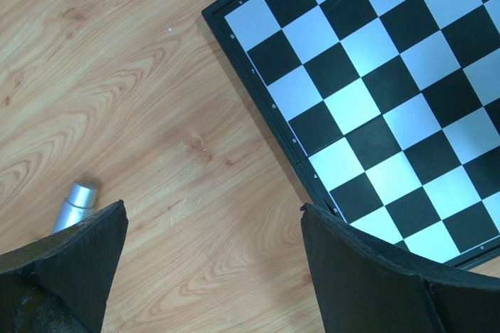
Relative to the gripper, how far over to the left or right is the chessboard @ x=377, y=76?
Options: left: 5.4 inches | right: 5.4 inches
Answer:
right: 5.4 inches
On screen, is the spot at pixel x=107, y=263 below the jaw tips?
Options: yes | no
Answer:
yes
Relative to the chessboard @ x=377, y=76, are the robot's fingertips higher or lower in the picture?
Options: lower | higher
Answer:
lower
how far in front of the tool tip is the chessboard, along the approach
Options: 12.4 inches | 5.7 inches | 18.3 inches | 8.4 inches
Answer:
5.7 inches
